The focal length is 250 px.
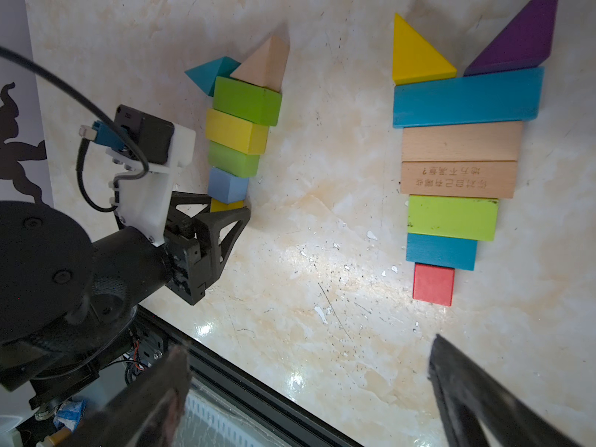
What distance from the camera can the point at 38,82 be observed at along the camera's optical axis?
47.0cm

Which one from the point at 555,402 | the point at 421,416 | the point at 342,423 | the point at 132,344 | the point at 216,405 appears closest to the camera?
the point at 555,402

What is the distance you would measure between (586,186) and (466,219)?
0.075 metres

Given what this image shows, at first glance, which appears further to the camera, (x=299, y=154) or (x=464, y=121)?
(x=299, y=154)

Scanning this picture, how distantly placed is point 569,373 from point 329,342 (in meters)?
0.201

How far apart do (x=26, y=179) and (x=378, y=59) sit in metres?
0.716

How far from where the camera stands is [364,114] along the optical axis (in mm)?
218

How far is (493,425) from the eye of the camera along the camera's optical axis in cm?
6.3

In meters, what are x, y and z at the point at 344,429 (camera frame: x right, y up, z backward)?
(0.056, -0.228, -0.301)

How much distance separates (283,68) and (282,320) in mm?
261

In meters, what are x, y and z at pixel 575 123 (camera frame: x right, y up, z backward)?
(0.185, 0.062, -0.155)

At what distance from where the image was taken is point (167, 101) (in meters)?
0.328

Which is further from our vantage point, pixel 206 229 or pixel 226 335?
pixel 226 335

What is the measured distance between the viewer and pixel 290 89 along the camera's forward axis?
246 mm

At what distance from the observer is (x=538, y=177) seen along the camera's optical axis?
0.557 ft

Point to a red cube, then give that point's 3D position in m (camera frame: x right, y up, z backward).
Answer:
[433,284], at (0.114, -0.047, -0.205)

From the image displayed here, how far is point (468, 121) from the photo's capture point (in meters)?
0.171

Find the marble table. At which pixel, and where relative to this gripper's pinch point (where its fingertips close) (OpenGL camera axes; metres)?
(308, 239), offset (0.006, 0.032, -0.174)

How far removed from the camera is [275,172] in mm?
273
